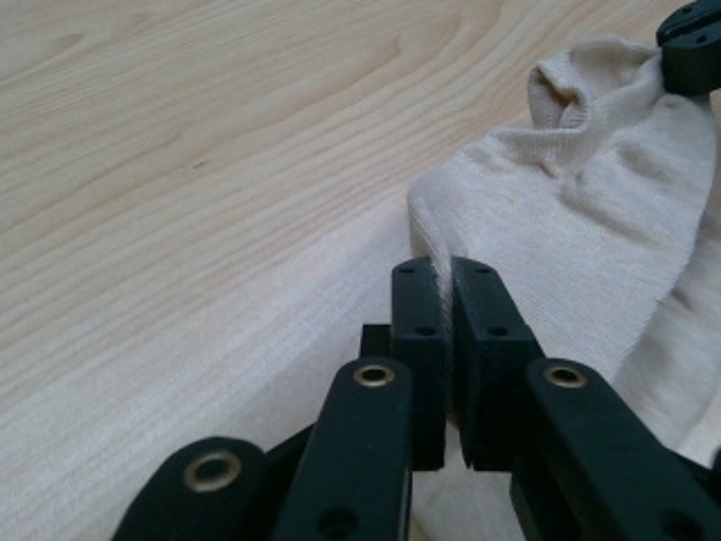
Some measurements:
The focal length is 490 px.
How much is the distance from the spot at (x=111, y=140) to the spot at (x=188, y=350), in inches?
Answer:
4.3 inches or so.
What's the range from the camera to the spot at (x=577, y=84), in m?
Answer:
About 0.168 meters.
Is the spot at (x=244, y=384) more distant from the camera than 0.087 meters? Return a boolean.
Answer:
True
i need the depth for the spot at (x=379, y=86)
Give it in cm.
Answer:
Close to 24.7 centimeters.
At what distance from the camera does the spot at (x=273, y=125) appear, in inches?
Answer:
I'd say 8.9 inches.
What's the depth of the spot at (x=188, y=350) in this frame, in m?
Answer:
That's 0.164 meters.
